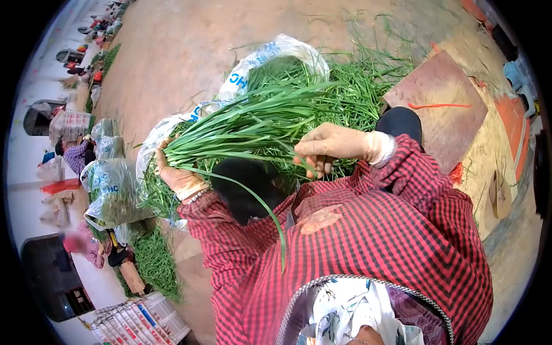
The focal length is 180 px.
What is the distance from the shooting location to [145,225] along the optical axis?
53.89 inches

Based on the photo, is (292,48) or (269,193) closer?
(292,48)

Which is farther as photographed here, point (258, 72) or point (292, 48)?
point (258, 72)

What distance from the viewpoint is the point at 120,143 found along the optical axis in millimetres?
1484

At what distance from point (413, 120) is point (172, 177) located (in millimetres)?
529

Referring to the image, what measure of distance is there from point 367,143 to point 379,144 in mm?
20

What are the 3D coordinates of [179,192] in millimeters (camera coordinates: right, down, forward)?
(-194, 34, 307)

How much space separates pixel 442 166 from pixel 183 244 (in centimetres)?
157.5

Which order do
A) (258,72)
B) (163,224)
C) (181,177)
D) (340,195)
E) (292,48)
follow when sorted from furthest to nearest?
(163,224)
(258,72)
(292,48)
(340,195)
(181,177)

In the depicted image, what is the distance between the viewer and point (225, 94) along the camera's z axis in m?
0.681

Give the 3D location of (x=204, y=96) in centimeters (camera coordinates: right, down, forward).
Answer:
(-49.5, -53.0, 102.6)

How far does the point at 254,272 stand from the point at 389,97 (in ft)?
1.851

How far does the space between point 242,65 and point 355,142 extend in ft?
2.081

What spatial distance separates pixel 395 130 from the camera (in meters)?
0.310

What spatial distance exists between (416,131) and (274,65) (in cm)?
68.0

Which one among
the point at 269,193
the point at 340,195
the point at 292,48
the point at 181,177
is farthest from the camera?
the point at 269,193

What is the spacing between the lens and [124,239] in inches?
45.14

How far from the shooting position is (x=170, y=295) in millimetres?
1293

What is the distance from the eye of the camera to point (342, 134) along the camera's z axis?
0.254 m

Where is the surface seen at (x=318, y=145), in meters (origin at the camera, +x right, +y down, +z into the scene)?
(0.062, -0.045, 0.261)

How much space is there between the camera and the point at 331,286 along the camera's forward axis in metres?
0.171

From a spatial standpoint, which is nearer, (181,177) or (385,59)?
(181,177)

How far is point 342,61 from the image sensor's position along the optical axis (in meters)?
0.724
